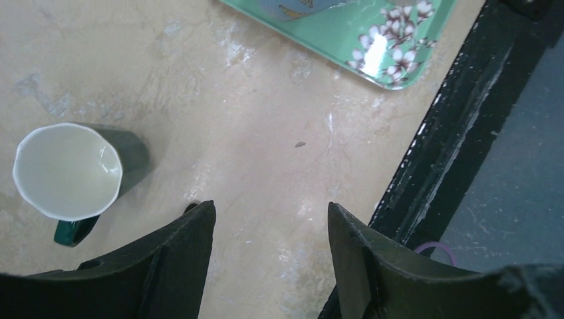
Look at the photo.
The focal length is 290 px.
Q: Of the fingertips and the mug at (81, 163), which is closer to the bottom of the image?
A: the fingertips
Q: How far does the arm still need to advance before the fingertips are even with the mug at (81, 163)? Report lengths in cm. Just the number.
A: 8.2
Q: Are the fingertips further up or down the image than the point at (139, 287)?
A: up
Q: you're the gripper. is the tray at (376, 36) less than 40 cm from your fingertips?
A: yes
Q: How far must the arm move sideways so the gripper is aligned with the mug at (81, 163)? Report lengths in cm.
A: left 16.9
